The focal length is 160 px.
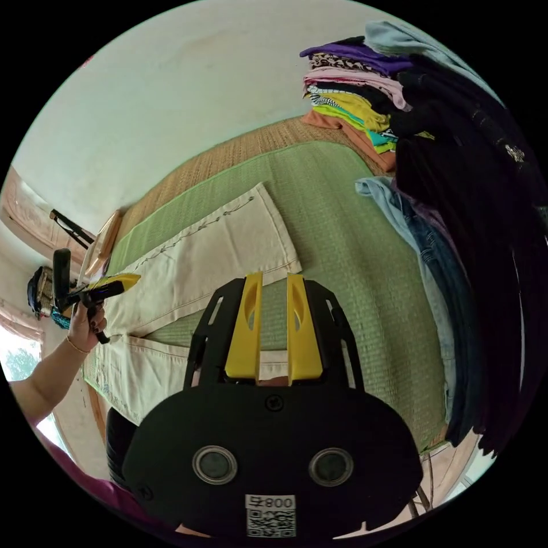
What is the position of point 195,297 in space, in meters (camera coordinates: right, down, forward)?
(-0.127, 0.038, 0.243)

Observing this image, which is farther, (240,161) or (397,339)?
(240,161)

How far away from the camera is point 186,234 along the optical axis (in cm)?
31.6

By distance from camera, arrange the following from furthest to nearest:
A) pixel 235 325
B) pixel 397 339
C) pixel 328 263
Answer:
pixel 328 263 → pixel 397 339 → pixel 235 325

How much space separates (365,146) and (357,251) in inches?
9.38

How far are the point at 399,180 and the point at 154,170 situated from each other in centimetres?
83.6

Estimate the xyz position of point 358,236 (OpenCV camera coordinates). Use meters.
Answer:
(0.112, -0.051, 0.196)

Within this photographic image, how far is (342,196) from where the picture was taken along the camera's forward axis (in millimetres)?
226

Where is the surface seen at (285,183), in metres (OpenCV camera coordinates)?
(0.020, -0.168, 0.275)

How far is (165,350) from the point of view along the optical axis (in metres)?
0.227

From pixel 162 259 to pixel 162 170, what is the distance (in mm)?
519

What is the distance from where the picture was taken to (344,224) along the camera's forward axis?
0.682 ft

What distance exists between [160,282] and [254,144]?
0.441 m

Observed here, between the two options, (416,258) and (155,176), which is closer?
(416,258)

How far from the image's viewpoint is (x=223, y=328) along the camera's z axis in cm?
7.4

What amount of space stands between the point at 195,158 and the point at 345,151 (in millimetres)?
553

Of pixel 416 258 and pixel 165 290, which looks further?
pixel 165 290

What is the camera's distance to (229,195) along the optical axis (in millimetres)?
317

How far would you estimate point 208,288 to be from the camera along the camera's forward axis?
242mm

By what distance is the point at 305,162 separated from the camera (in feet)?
0.928

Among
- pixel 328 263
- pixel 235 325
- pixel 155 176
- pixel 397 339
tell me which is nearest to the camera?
pixel 235 325

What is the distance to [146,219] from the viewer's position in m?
0.455

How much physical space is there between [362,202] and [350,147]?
18.0cm
